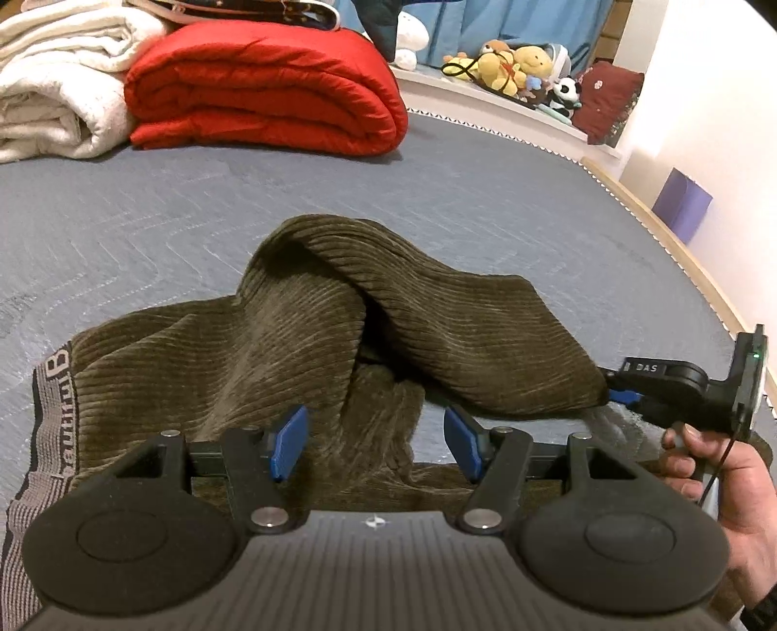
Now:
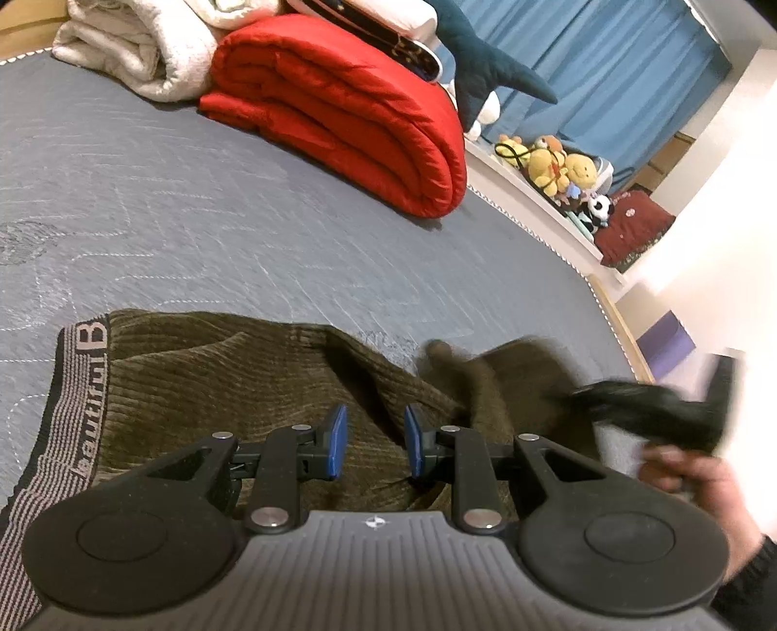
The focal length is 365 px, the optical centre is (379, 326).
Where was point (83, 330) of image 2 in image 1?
[50, 361]
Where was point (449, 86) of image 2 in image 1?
[357, 26]
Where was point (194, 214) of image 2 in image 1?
[143, 233]
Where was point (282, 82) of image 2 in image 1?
[193, 89]
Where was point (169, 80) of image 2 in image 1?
[94, 134]
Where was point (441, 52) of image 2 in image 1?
[336, 0]
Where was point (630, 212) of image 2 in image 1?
[598, 84]
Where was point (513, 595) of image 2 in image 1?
on the gripper
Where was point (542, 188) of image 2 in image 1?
[501, 90]
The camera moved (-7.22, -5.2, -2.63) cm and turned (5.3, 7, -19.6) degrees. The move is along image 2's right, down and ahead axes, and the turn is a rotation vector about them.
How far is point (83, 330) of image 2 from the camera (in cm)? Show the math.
Match in image 1: (50, 361)
Lens distortion: too large to triangulate
Depth by eye ~ 19.5 cm
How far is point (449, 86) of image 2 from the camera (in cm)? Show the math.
Match in image 1: (357, 26)
Lens distortion: too large to triangulate
Depth by eye ~ 75.1 cm
